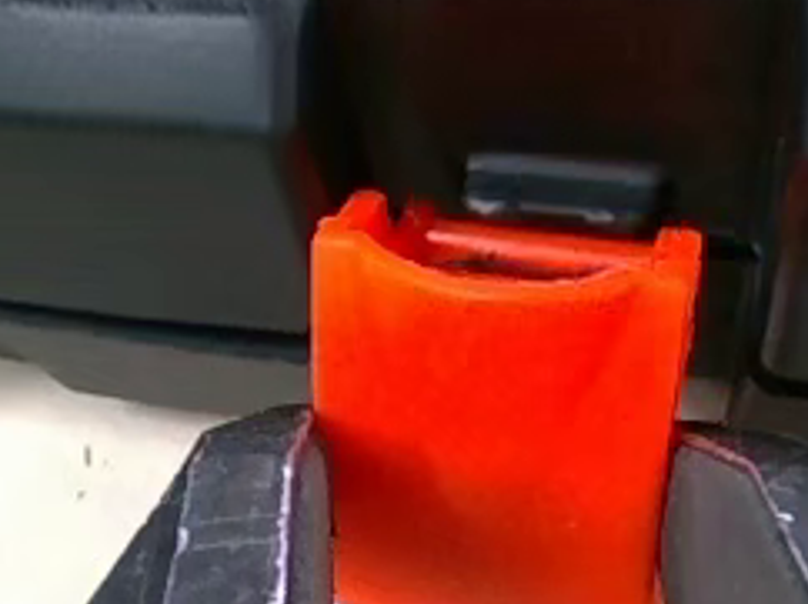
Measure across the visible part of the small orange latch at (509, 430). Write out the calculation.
Real size ≈ 2.7 cm
Opposite edges: (315, 406), (669, 450)
Size in pixels = √((669 - 315)² + (450 - 406)²) = 357 px
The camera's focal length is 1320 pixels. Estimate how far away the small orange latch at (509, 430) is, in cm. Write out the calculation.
Distance = focal length · real size / size in pixels = 1320 · 2.7 / 357 = 10.0 cm
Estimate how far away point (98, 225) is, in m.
0.11
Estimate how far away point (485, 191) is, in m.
0.11
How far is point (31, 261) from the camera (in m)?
0.12
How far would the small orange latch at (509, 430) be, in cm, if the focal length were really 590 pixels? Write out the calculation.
Distance = focal length · real size / size in pixels = 590 · 2.7 / 357 = 4.5 cm
